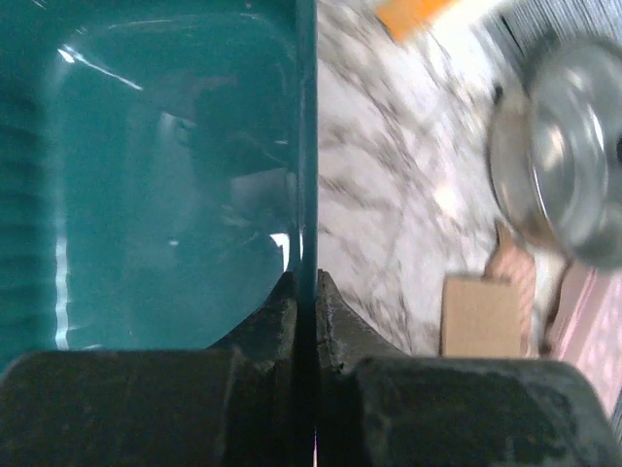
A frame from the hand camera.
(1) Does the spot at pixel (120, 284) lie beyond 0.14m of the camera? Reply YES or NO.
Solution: YES
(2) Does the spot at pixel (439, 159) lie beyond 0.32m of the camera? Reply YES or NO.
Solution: YES
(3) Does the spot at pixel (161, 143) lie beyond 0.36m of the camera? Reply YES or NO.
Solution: NO
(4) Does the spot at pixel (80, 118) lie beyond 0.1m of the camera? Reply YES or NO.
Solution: YES
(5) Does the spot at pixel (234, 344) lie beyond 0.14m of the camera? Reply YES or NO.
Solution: NO
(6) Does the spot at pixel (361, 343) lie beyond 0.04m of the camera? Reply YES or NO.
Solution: YES
